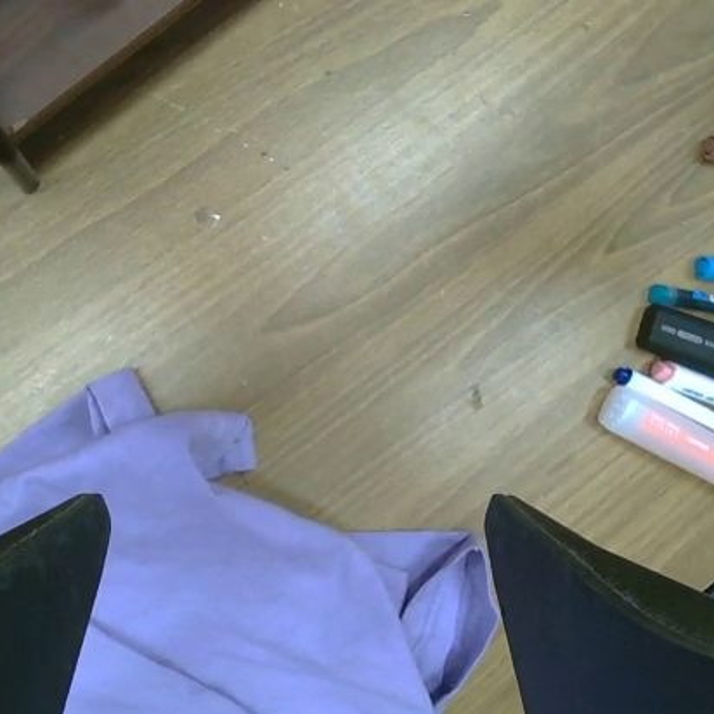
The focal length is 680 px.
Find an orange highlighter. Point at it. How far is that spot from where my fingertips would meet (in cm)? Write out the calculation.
Where the fingertips would meet: at (294, 510), depth ≈ 14.9 cm
Orange highlighter: at (633, 416), depth ≈ 33.7 cm
Forward = object depth - fingertip depth = 33.7 - 14.9 = 18.8 cm
Right of the fingertips ≈ 16.1 cm
Down from the fingertips ≈ -2.2 cm
Distance = √(forward² + right² + down²) = √(18.8² + 16.1² + (-2.2)²) = 24.8 cm
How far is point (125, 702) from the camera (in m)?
0.296
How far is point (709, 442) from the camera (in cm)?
34.3
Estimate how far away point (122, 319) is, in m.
0.299
